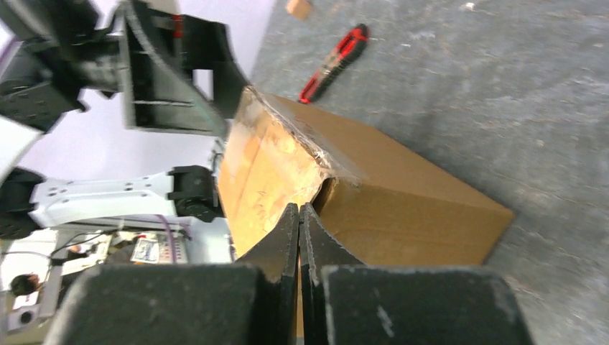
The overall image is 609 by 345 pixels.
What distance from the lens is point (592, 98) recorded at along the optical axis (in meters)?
0.215

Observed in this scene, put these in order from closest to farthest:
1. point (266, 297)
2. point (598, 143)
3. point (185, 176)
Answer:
1. point (266, 297)
2. point (598, 143)
3. point (185, 176)

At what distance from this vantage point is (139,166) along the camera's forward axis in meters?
0.790

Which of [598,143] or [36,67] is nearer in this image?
[598,143]

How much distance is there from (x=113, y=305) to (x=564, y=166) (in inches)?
11.05

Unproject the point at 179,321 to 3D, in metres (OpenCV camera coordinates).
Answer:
(-0.012, 0.015, 0.031)

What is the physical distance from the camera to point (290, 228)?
10.8 centimetres

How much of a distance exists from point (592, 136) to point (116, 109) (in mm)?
815

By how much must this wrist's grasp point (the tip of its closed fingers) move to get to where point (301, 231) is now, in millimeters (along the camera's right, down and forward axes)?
(1, 3, -41)

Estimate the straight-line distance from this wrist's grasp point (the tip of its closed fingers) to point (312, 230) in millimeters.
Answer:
44

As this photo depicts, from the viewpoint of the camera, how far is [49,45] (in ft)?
0.933

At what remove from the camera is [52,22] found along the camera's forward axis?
264 mm

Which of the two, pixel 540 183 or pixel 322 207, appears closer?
pixel 322 207

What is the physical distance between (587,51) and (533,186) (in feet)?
0.337

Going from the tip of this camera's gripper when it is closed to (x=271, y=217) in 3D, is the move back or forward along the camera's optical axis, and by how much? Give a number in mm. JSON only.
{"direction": "forward", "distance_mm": 44}

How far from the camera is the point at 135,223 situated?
2.780 ft

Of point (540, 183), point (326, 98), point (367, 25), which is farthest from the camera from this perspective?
point (326, 98)

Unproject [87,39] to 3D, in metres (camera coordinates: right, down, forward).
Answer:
(-0.201, -0.125, 0.287)

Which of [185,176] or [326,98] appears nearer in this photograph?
[326,98]

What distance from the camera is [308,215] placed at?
122mm

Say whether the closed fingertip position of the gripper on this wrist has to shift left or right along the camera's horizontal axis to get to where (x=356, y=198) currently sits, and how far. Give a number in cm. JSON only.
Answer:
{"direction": "right", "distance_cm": 2.9}

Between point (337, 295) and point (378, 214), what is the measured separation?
14.3cm

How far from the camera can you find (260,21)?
773 millimetres

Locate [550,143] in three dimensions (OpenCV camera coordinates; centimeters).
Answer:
(18.5, -2.3, 23.0)

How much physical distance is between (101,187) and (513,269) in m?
0.548

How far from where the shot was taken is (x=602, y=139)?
207 mm

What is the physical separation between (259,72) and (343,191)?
61.0cm
